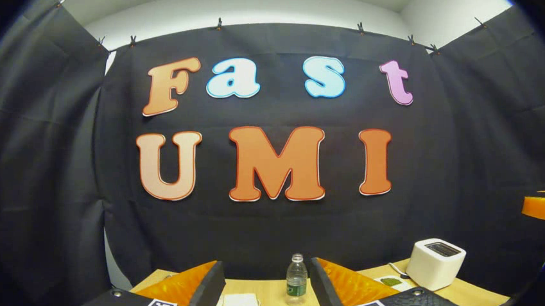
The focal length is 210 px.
What depth would a depth sensor at the camera report for pixel (375, 117)?
a: 75 centimetres b: 111 centimetres
Answer: a
What depth would a depth sensor at the camera report for pixel (345, 123)?
a: 47 centimetres b: 76 centimetres c: 195 centimetres d: 122 centimetres
Answer: b
What depth would a depth sensor at the camera report for the black cloth wall at (276, 231)?
a: 153 centimetres b: 311 centimetres c: 76 centimetres
Answer: c
What depth would a depth sensor at the camera report for pixel (103, 190)?
a: 40 centimetres b: 116 centimetres c: 68 centimetres
Answer: c
What depth would a depth sensor at the camera report for pixel (171, 152)?
a: 38 centimetres b: 76 centimetres
Answer: b
